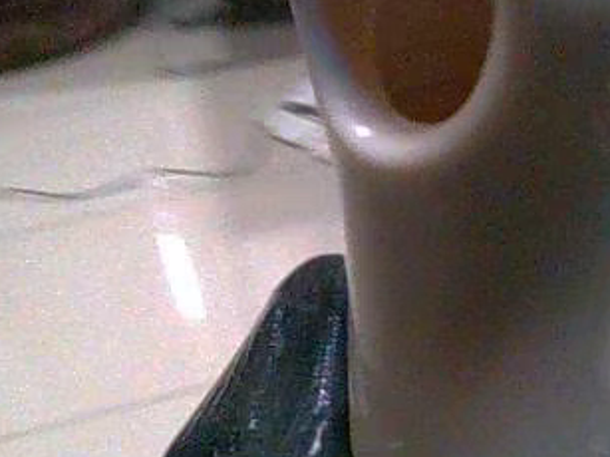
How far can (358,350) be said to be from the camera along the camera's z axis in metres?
0.06

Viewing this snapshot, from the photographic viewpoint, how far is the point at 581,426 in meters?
0.05

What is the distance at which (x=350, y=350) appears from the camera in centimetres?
6.0

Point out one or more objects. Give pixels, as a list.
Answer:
- cream handle [537,136]

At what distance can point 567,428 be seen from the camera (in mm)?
52
